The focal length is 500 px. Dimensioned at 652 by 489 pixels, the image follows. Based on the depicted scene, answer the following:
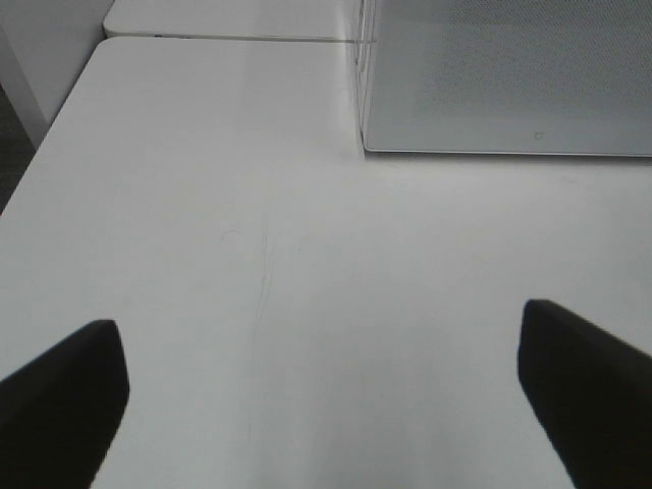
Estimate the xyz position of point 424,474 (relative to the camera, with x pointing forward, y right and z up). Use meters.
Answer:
(0.330, 0.065, -0.164)

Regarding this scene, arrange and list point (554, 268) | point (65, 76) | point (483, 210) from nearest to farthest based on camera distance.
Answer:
point (554, 268)
point (483, 210)
point (65, 76)

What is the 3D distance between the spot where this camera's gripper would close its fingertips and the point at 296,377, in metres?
0.266

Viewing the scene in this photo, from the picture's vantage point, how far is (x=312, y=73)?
642 millimetres

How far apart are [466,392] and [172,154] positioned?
0.368 m

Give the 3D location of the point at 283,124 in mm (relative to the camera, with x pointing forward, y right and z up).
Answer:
(573, -46, 111)

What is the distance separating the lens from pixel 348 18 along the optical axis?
0.735m

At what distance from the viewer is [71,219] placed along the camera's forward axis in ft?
1.541

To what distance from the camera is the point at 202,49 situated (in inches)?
26.53

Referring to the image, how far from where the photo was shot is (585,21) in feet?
1.390

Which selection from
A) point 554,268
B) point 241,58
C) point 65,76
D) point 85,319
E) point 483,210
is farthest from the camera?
point 241,58

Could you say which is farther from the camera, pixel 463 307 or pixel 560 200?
pixel 560 200

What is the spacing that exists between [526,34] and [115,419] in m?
0.435

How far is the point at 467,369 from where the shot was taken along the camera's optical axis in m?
0.380

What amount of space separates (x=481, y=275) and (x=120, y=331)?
0.301 metres

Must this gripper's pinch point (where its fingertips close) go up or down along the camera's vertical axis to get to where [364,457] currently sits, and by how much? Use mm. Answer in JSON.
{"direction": "down", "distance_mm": 124}

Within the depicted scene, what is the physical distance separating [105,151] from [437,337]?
1.264ft

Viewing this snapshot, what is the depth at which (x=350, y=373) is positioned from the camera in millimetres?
375

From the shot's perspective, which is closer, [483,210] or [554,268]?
[554,268]

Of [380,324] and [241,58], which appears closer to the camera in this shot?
[380,324]

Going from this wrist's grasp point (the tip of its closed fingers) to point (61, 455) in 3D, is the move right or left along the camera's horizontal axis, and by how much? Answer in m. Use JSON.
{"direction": "left", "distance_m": 0.048}

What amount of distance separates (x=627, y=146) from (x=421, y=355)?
33.1 cm

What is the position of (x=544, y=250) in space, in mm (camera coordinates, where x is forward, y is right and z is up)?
(459, 200, -25)

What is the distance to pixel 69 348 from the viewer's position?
0.101m

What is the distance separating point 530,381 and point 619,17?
1.367 feet

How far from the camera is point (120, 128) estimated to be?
0.560 meters

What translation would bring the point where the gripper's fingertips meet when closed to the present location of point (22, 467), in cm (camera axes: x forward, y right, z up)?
(-3.9, -4.9, -0.8)
